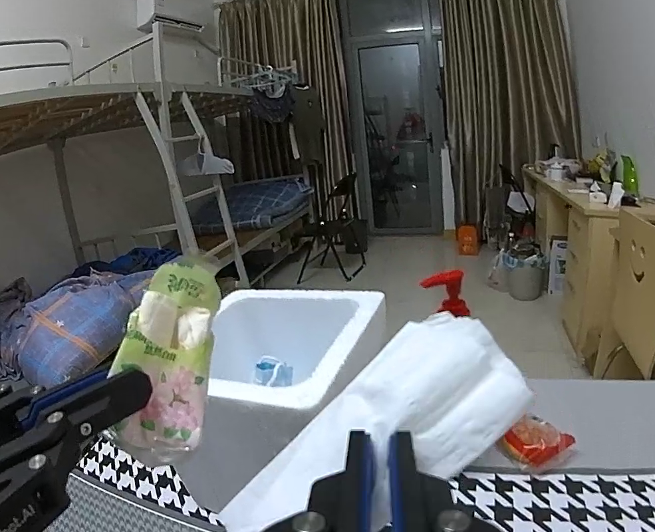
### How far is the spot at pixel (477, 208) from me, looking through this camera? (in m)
Estimated at 3.538 m.

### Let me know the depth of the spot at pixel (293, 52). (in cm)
The depth is 359.1 cm.

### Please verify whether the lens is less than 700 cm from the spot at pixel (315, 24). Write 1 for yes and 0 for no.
1

